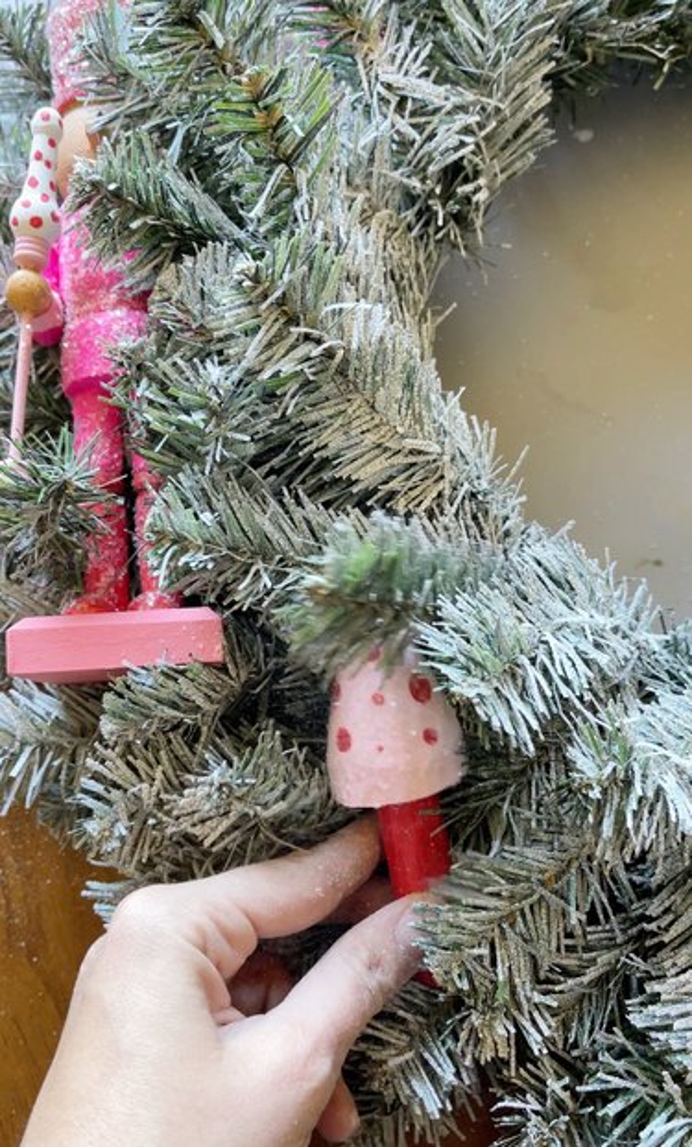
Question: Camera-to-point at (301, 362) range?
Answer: Approximately 0.383 metres

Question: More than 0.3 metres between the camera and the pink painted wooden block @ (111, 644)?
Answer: Yes

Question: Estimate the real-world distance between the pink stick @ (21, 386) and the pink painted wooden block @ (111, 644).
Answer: Approximately 0.077 metres

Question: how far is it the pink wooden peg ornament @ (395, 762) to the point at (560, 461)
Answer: Approximately 0.146 metres

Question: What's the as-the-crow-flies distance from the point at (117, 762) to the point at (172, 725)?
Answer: Approximately 0.017 metres

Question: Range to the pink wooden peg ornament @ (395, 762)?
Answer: Approximately 0.400 metres

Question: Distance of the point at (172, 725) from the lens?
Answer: Approximately 0.419 metres

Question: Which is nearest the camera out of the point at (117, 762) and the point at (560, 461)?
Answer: The point at (117, 762)

